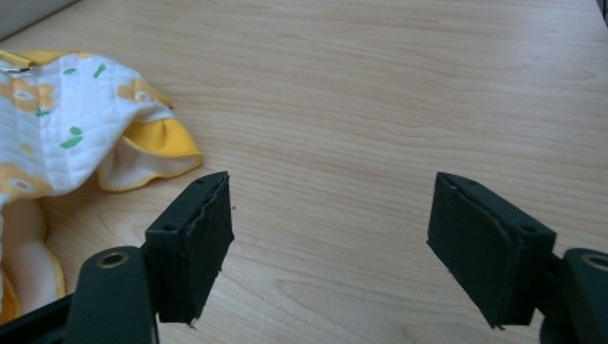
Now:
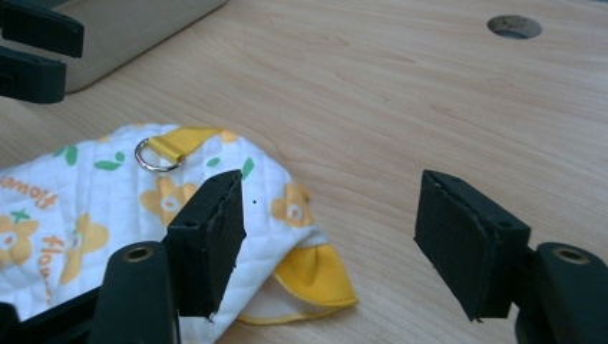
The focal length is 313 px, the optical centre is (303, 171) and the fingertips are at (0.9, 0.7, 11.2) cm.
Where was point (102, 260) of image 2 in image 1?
out of view
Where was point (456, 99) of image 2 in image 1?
[301, 27]
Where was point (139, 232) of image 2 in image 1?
out of view
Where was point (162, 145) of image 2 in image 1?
[12, 55]
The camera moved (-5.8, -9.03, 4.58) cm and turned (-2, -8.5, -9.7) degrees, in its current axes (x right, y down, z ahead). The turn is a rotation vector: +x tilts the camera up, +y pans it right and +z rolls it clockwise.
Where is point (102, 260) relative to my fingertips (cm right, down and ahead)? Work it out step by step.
Match in image 1: out of view, so can't triangulate
Depth: about 12.5 cm
Right of the camera = (x - centre x) * depth / focal length = (102 - 303) * 12.5 / 313 = -8.0 cm
Down from the camera = (y - centre y) * depth / focal length = (260 - 171) * 12.5 / 313 = 3.6 cm
From the fingertips = (right, down, depth) - fingertips = (-8.0, 3.6, 12.5) - (0.9, 0.7, 11.2) = (-8.9, 2.9, 1.3) cm
Between the fingers? no
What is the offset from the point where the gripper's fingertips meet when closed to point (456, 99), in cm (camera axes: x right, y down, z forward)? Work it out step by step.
Match in image 1: (301, 27)
Lens distortion: small
Without the rotation = (301, 27) rotated by (2, 8.5, 9.7) degrees = (374, 17)
Disparity in x = 374 - 456 = -82 px
Pixels from centre = 374 - 303 = 71 px
Depth = (focal length * move right - pixels from centre * move ahead) / disparity = (313 * (-5.8) - 71 * 4.58) / (-82) = (-1815.4 - 325.18) / (-82) = -2140.58 / (-82) = 26.1 cm
Right of the camera: about 12.9 cm
Down from the camera: about -6.1 cm
From the fingertips = (right, down, depth) - fingertips = (12.9, -6.1, 26.1) - (0.9, 0.7, 11.2) = (12.0, -6.8, 14.9) cm
Between the fingers? no
